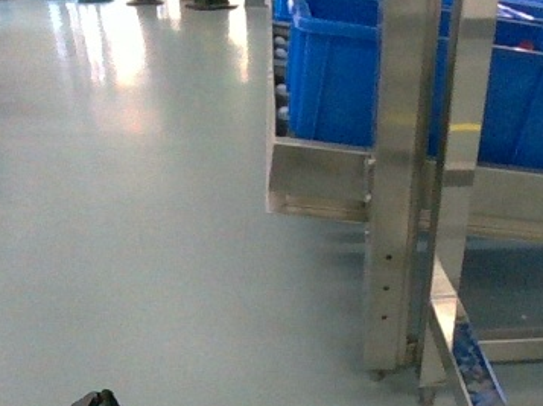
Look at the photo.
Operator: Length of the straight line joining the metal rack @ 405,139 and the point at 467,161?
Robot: ~8.7cm
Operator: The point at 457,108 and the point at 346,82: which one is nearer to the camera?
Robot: the point at 457,108
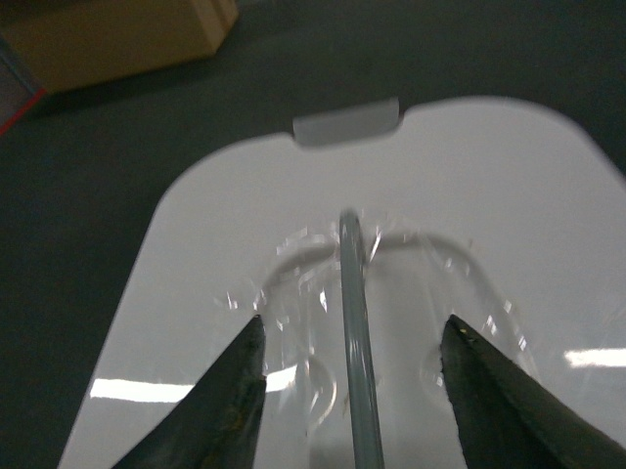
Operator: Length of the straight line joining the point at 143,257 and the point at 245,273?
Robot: ~5.9cm
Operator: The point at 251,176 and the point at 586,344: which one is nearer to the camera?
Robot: the point at 586,344
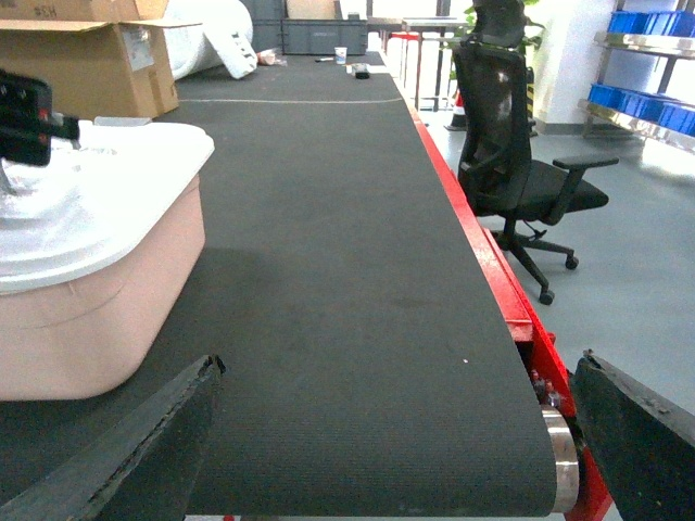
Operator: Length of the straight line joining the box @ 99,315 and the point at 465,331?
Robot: ~33.2cm
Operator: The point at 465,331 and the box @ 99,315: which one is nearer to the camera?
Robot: the box @ 99,315
